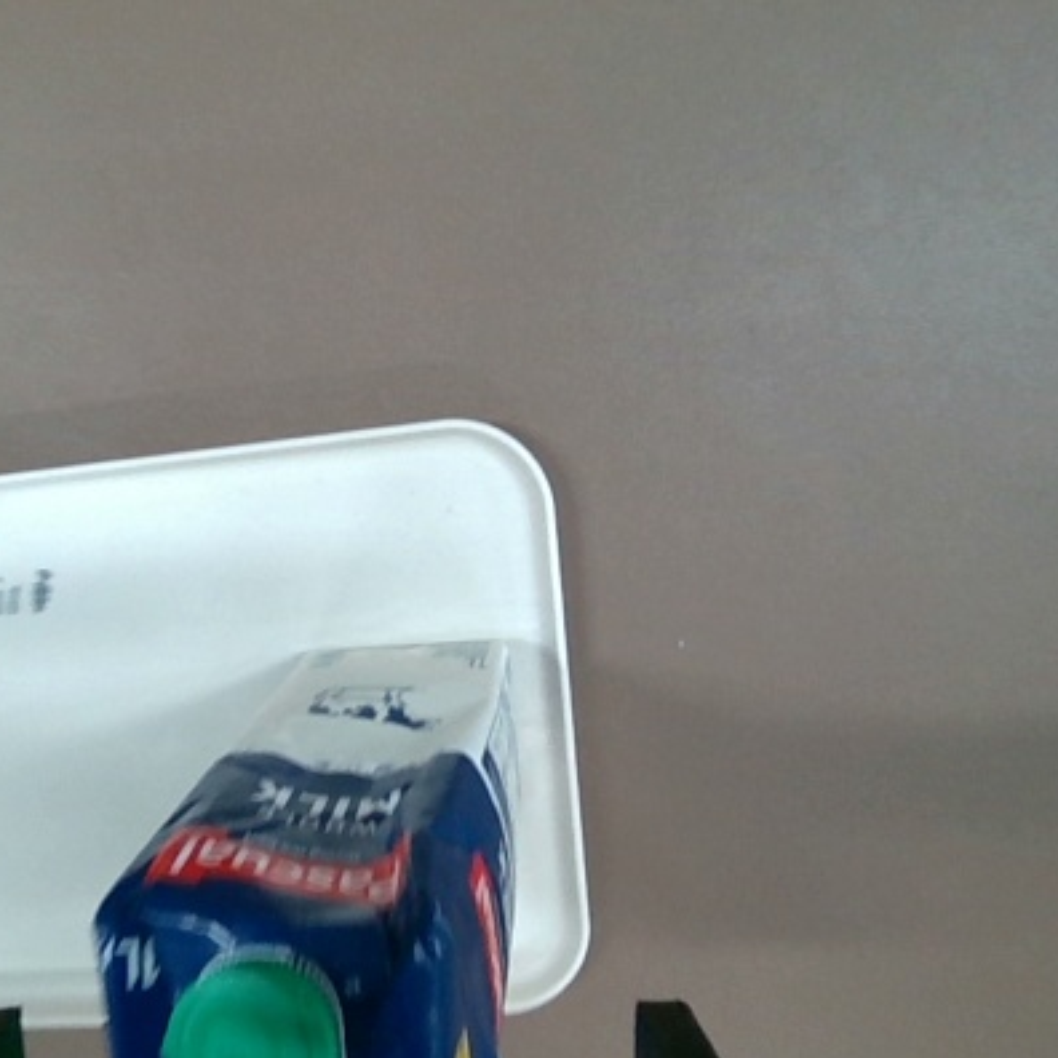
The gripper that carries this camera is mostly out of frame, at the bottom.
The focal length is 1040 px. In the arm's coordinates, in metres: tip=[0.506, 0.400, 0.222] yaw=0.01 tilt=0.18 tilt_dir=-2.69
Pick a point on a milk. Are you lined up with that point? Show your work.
Milk: pixel (313, 1003)
Spot straight below the gripper: (359, 950)
Gap right in the picture ≈ -0.006 m
Gap up in the picture ≈ -0.006 m
Picture right, in the arm's axes = (cos(yaw), sin(yaw)) = (cos(0.01), sin(0.01)) = (1.000, 0.010)
Picture up, in the arm's axes = (-sin(yaw), cos(yaw)) = (-0.010, 1.000)
Move = gap right * picture right + gap up * picture up = -0.006 * (1.000, 0.010) + (-0.006) * (-0.010, 1.000) = (-0.006, -0.006) m
Goal = tip + move = (0.506, 0.400) + (-0.006, -0.006) = (0.500, 0.394) m
Distance to move = sqrt((-0.006)^2 + (-0.006)^2) = 0.008 m
Lined up (within 0.02 m)? 0.008 < 0.02, so yes
